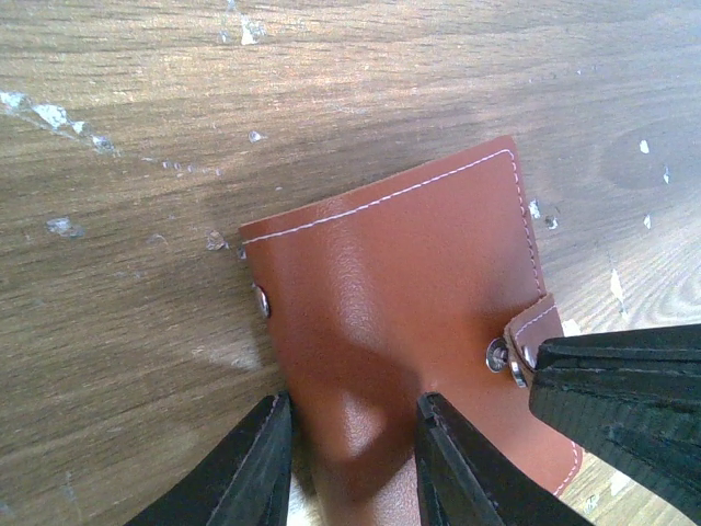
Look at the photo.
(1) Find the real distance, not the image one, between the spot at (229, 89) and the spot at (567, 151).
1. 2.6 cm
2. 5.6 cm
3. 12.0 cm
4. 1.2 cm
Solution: 3
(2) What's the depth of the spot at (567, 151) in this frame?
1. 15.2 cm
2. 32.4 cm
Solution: 1
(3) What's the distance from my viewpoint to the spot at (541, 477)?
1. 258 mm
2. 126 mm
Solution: 2
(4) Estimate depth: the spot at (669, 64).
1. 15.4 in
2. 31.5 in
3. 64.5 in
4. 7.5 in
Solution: 4
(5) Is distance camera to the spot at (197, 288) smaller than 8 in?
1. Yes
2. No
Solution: 1
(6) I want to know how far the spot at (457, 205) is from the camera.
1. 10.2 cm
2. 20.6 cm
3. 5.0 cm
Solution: 1
